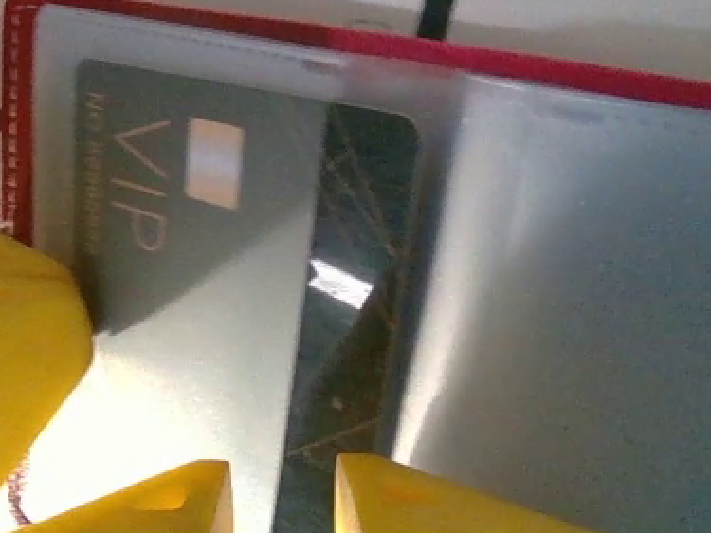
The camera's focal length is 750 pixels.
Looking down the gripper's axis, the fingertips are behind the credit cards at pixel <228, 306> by 19 mm.
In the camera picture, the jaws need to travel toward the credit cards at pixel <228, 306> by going up.
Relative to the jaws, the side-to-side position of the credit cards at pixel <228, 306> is 7 mm to the left.
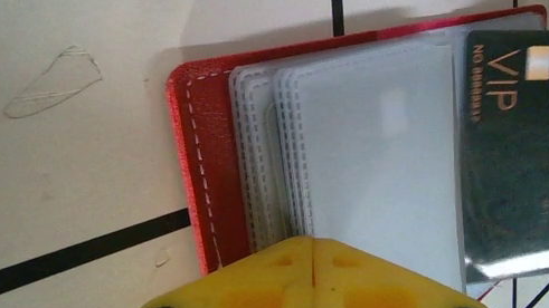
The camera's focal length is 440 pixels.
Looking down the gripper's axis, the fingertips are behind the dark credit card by 54 mm.
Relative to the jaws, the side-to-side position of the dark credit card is 73 mm to the right.
